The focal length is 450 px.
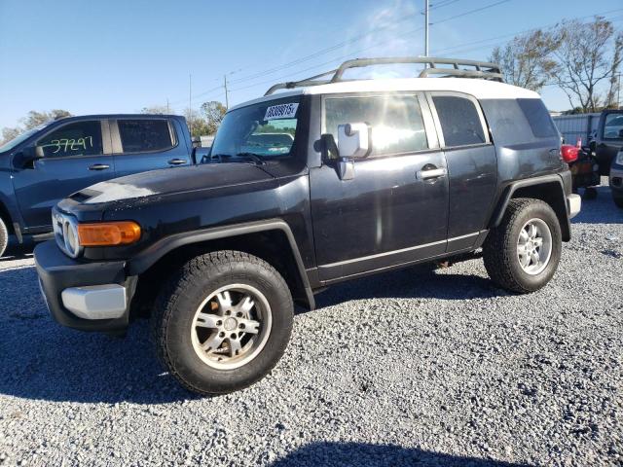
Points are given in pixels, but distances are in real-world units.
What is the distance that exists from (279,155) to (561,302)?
2721mm

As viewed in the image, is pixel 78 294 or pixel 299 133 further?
pixel 299 133

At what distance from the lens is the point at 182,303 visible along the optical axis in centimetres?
257

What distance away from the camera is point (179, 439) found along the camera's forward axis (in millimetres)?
2342

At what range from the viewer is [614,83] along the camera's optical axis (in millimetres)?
39281

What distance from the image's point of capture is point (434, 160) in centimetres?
351

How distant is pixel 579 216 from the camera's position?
25.4ft

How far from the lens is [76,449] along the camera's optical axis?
7.53 feet

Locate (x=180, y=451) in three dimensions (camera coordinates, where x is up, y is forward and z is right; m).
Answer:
(-1.09, 2.25, -0.65)

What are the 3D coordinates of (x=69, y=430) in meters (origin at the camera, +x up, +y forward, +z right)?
(-1.07, 2.45, -1.32)

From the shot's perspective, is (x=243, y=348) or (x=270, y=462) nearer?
(x=270, y=462)

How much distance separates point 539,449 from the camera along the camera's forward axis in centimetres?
211

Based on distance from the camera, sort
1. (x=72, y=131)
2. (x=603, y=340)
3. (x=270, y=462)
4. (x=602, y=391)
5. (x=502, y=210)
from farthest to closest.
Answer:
1. (x=72, y=131)
2. (x=502, y=210)
3. (x=603, y=340)
4. (x=602, y=391)
5. (x=270, y=462)

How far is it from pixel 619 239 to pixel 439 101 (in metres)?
3.90

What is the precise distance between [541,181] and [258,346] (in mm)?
2990

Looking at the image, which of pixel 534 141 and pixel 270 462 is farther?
pixel 534 141

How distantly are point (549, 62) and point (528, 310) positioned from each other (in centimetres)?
4374

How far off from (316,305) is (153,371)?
157 centimetres

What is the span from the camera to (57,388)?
2896 mm

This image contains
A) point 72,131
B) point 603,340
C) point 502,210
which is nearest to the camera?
point 603,340

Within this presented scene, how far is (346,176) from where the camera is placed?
3.08m

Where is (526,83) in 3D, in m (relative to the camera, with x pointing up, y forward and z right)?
(13.42, 40.22, 19.15)

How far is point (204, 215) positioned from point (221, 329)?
27.5 inches
